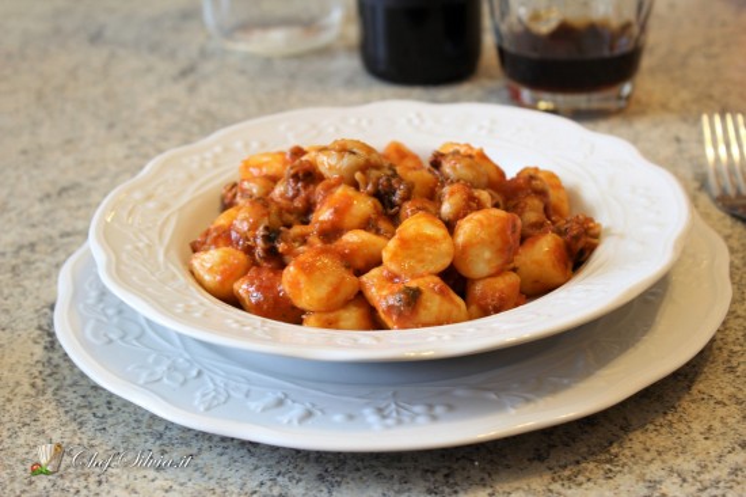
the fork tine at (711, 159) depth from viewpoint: 72.3 cm
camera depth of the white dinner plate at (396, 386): 53.3 cm
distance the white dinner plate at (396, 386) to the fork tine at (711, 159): 26.1 cm
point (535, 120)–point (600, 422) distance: 19.7 cm
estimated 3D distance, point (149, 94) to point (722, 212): 37.8 cm
